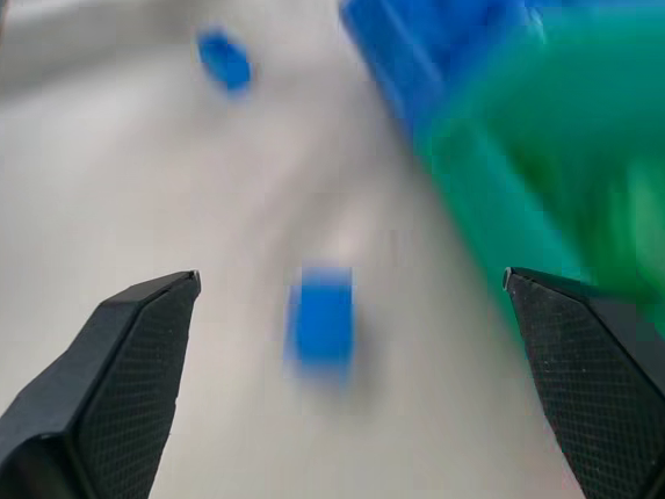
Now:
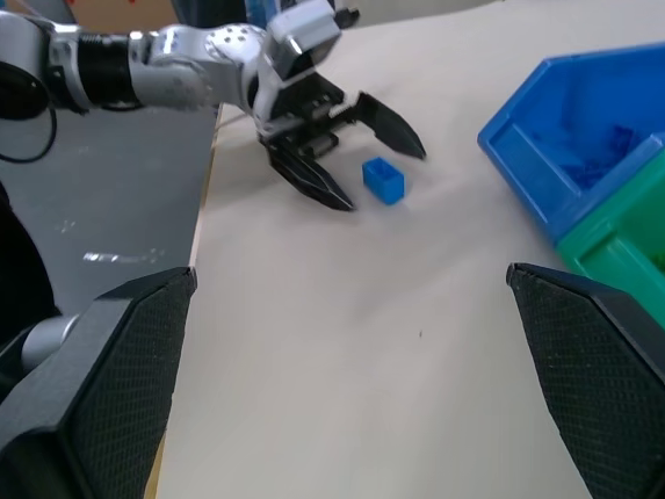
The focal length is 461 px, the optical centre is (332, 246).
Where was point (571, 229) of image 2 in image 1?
[430, 126]
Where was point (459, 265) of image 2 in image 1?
[310, 167]
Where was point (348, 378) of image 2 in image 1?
hidden
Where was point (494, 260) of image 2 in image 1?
[351, 160]
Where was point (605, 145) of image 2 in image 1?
[478, 23]
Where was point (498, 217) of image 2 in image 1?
[359, 108]
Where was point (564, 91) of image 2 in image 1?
out of view
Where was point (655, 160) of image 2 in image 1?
[525, 43]
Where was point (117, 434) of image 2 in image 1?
on the gripper
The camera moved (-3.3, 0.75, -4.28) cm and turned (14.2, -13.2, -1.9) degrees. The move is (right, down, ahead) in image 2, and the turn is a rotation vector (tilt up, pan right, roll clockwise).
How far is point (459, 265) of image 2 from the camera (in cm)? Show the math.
Same point in image 1: (310, 167)
Lens distortion: small
Without the rotation = (310, 167) rotated by (-14.2, 13.2, 1.9) degrees = (418, 283)
Disparity in x = 418 - 459 = -41 px
Pixels from centre = 418 - 332 = 86 px
Depth = (focal length · move right - pixels from centre · move ahead) / disparity = (461 · (-3.3) - 86 · (-4.28)) / (-41) = (-1521.3 - (-368.08)) / (-41) = -1153.22 / (-41) = 28.1 cm
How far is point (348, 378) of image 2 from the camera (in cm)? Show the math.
Same point in image 1: hidden, so can't triangulate
Depth ≈ 23.4 cm
